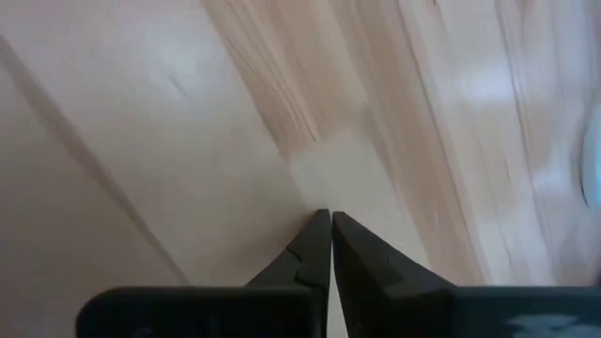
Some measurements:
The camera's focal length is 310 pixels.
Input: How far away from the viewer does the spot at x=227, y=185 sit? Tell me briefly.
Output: Depth: 8.3 cm.
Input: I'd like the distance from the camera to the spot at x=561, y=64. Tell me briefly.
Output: 18.3 cm from the camera.
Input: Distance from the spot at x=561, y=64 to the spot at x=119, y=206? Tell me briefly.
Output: 24.0 cm or so.
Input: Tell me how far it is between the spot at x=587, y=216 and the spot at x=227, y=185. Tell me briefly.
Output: Straight line: 29.2 cm.
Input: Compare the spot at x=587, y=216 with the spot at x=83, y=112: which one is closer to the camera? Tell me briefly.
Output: The spot at x=83, y=112, by the look of it.
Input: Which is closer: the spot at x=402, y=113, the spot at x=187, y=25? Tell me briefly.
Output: The spot at x=187, y=25, it seems.
